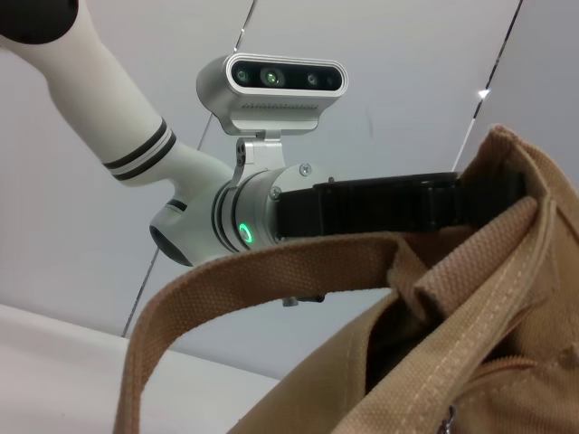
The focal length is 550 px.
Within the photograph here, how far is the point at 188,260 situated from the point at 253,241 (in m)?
0.124

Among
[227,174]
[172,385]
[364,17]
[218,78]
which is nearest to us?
[218,78]

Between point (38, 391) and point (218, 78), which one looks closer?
point (218, 78)

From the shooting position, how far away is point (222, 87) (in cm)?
31.2

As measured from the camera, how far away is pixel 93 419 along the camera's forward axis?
1.764ft

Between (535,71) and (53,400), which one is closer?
(53,400)

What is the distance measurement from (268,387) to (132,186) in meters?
0.468

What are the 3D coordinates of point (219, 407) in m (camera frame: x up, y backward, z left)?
(-0.231, -0.671, 0.093)

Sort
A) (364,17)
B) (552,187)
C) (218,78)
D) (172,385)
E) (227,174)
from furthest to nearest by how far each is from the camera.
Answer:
(364,17)
(172,385)
(227,174)
(218,78)
(552,187)

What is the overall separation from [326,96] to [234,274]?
17.5 centimetres

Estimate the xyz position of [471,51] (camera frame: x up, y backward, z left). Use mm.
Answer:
(270, -895, -285)

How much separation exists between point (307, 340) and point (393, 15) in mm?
522

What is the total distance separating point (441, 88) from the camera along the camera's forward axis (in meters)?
0.889

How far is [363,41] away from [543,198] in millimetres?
713

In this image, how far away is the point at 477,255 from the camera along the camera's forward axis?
16.4 cm

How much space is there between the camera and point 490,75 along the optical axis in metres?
0.910

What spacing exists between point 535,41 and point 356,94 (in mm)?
289

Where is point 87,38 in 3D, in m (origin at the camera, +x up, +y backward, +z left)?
(0.120, -0.367, 0.138)

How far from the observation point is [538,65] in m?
0.834

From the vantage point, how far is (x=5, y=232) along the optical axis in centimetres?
72.6

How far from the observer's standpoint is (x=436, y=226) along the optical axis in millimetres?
199

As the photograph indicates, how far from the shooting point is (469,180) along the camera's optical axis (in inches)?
7.91
